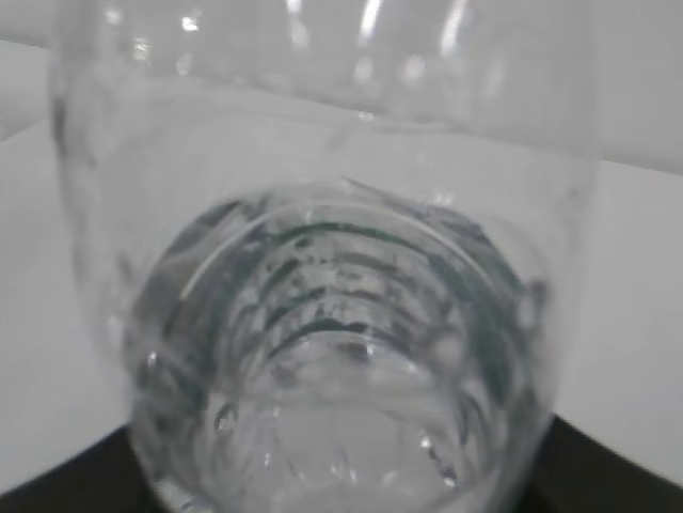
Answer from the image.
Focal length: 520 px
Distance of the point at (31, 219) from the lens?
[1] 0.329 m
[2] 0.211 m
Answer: 1
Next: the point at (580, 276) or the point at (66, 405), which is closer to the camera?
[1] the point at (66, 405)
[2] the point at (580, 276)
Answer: 1
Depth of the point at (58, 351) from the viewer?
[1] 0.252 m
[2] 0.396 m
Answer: 1
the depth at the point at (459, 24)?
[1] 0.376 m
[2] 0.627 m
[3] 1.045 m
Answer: 1
